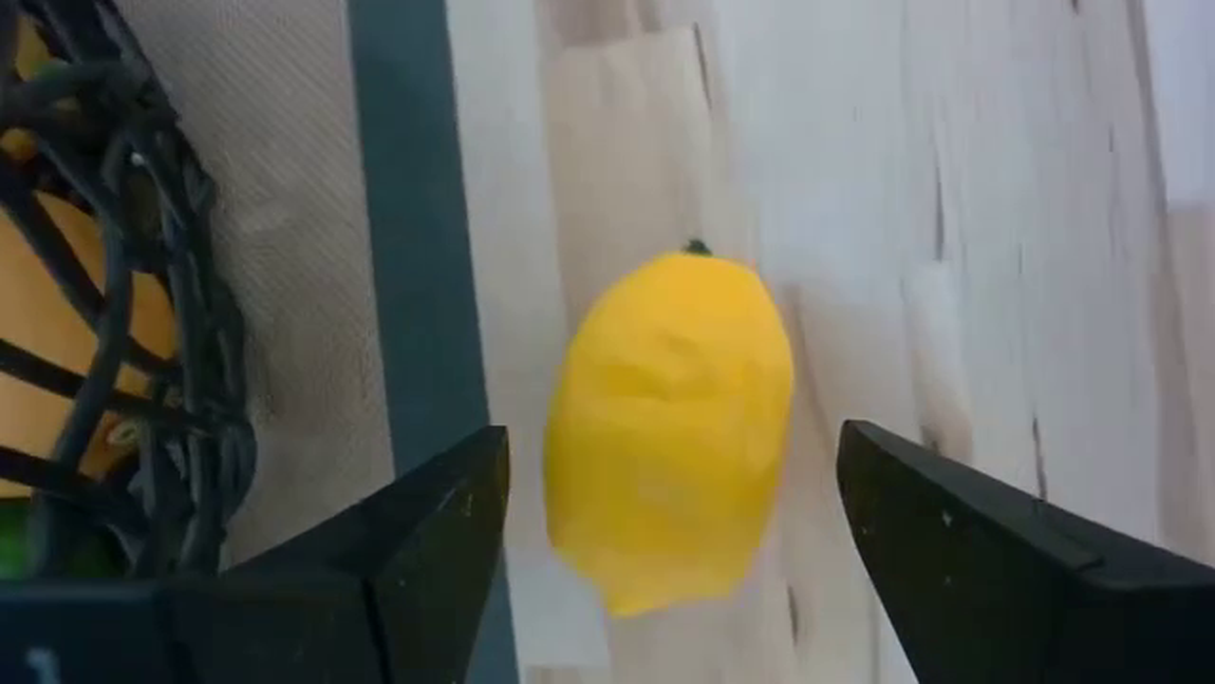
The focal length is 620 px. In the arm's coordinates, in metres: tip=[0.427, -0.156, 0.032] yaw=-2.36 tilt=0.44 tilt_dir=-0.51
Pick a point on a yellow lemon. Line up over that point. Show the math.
Yellow lemon: pixel (669, 428)
Spot straight below the gripper: (673, 452)
Error right in the image ≈ -0.001 m
Error up in the image ≈ 0.005 m
Image right, in the arm's axes = (cos(yaw), sin(yaw)) = (cos(-2.36), sin(-2.36)) = (-0.710, -0.704)
Image up, in the arm's axes = (-sin(yaw), cos(yaw)) = (0.704, -0.710)
Move = error right * image right + error up * image up = -0.001 * (-0.710, -0.704) + 0.005 * (0.704, -0.710) = (0.004, -0.003) m
New position = tip + move = (0.427, -0.156) + (0.004, -0.003) = (0.431, -0.159) m
Distance to move = sqrt(0.004^2 + (-0.003)^2) = 0.005 m
Lined up before the move (within 0.02 m)? 0.005 < 0.02, so yes
